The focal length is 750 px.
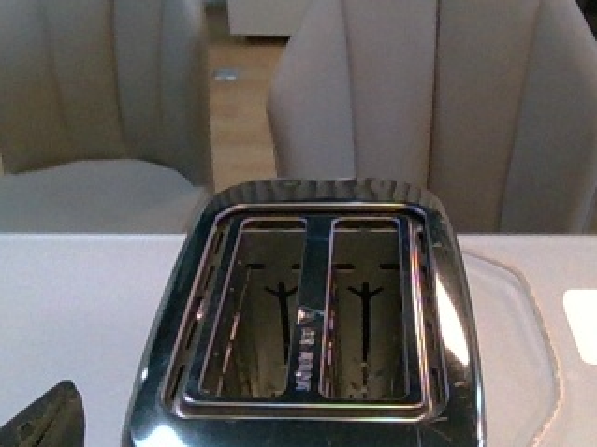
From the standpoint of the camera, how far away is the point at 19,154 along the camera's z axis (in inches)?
60.63

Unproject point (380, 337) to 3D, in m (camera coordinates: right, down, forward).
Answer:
(0.053, 0.074, 0.476)

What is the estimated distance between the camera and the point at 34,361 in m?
0.632

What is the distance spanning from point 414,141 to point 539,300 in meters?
0.521

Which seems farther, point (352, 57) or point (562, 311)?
point (352, 57)

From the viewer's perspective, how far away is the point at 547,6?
40.97 inches

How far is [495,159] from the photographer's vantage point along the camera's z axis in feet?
3.763

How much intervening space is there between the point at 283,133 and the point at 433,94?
0.789ft

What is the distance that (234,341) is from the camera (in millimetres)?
389

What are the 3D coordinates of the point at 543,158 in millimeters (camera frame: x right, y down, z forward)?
(364, -97, 1095)

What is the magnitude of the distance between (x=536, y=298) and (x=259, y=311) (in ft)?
1.040

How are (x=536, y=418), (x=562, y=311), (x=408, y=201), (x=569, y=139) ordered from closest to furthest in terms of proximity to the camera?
(x=408, y=201) < (x=536, y=418) < (x=562, y=311) < (x=569, y=139)

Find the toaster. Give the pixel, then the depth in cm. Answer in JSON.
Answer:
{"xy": [307, 352], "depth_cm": 34.1}

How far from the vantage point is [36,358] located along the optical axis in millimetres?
636

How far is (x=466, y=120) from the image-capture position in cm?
113.1

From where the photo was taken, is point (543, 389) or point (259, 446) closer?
point (259, 446)

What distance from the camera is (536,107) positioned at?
3.547ft

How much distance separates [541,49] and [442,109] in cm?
16.7
